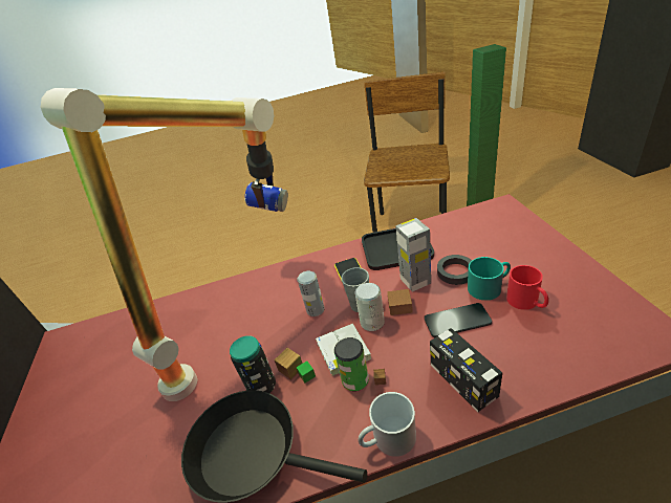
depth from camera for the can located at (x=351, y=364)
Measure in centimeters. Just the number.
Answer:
90.6
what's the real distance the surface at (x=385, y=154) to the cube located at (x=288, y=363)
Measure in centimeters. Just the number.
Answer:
164.6
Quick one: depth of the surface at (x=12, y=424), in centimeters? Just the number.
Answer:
105.5
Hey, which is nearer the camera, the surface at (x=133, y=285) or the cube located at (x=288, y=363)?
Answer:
surface at (x=133, y=285)
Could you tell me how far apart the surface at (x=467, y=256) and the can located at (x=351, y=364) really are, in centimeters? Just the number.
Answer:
57.5
